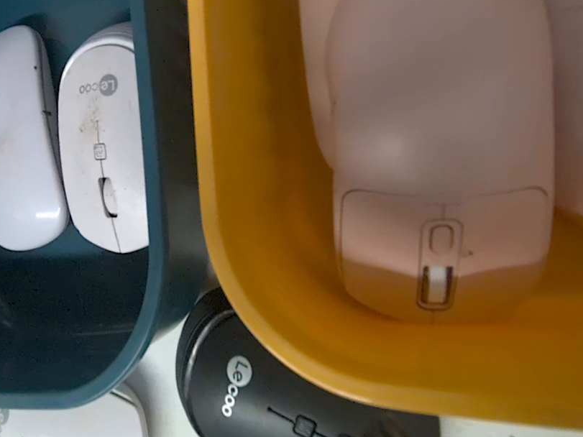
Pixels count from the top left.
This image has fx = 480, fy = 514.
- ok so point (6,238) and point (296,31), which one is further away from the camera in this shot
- Point (6,238)
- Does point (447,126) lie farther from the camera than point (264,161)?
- No
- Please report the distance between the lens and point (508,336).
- 16.5 centimetres
